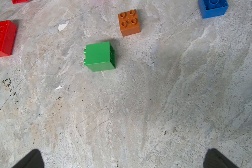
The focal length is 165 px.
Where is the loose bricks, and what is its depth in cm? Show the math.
Position in the image: (99, 56)
Endpoints: (97, 43), (100, 70)
Size in the image = √((100 - 97)² + (70 - 43)²) = 27 px
Physical size ≈ 4.2 cm
Depth = focal length · physical size / size in the image = 165 · 4.2 / 27 = 25.7 cm
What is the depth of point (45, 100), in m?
0.273
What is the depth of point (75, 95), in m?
0.269
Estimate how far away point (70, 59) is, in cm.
29.2
